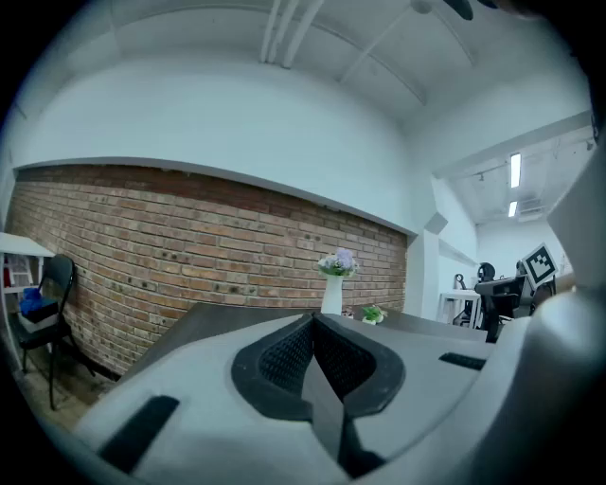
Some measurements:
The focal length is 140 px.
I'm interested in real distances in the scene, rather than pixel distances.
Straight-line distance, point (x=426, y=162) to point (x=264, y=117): 1.628 m.
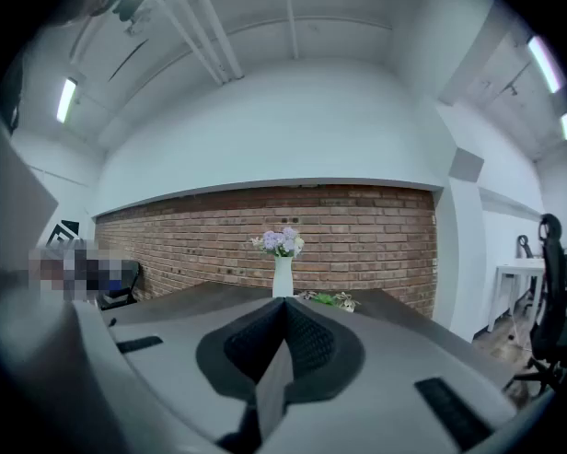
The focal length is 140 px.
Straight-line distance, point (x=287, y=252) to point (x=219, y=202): 0.728 m.
